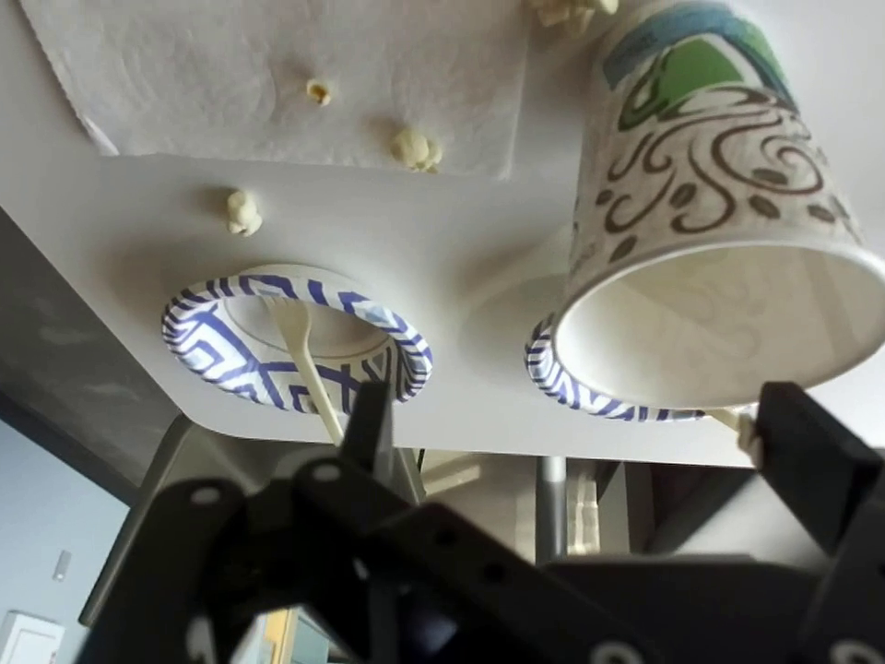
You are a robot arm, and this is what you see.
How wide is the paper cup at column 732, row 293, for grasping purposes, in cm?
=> About 7.3 cm.
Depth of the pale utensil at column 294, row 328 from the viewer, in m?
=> 0.394 m or so.
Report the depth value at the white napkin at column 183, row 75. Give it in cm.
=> About 26.0 cm.
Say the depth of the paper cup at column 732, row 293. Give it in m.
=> That's 0.229 m.
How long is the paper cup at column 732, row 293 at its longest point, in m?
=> It's 0.113 m long.
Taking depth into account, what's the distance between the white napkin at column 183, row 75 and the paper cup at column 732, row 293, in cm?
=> My estimate is 21.8 cm.
